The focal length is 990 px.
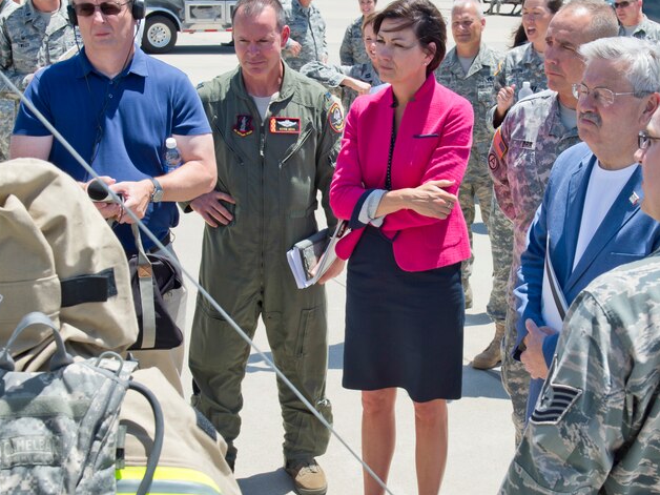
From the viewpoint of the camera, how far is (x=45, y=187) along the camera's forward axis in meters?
1.69

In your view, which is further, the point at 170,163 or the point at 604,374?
the point at 170,163

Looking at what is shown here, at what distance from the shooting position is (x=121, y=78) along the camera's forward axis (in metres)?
3.31

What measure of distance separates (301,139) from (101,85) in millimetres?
861

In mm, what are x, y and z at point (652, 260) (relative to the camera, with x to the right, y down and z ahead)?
(549, 22, 1690)

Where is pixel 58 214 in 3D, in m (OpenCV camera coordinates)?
(-0.46, -0.05, 1.68)

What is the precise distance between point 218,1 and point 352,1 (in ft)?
57.1

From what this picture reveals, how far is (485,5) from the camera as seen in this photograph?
36160 mm

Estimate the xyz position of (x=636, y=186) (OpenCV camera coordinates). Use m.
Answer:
(0.76, -0.15, 2.47)

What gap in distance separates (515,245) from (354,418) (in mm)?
1598

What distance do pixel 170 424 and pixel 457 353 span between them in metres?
1.79

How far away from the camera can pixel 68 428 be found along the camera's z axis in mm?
1590

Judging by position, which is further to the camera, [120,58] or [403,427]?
[403,427]

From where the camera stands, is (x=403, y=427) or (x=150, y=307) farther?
(x=403, y=427)

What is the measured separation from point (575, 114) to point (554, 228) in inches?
33.8

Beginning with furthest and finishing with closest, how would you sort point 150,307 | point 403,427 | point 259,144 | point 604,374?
point 403,427, point 259,144, point 150,307, point 604,374

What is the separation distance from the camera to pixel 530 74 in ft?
18.6

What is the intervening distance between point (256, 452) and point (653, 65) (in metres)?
2.56

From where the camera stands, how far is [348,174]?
11.4 ft

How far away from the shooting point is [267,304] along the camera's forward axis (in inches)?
156

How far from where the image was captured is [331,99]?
398 centimetres

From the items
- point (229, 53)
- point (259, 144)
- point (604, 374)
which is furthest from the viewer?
point (229, 53)

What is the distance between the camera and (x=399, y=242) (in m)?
3.36
